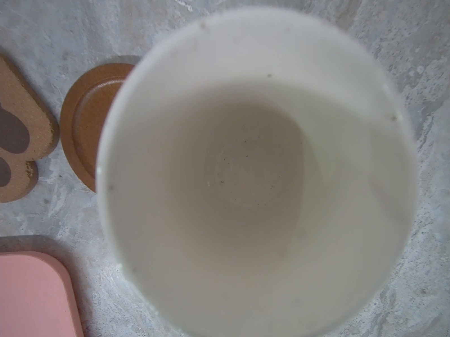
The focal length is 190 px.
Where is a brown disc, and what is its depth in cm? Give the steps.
Location: (92, 93)
Opposite edges: (72, 168), (104, 64)
Apparent span = sqrt((104 - 72)^2 + (168 - 64)^2) = 109 px
True span ≈ 8.7 cm
Depth = focal length * true span / apparent span = 190 * 8.7 / 109 = 15.2 cm
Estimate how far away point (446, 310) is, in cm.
20.7
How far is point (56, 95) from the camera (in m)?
0.17
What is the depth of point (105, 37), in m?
0.16
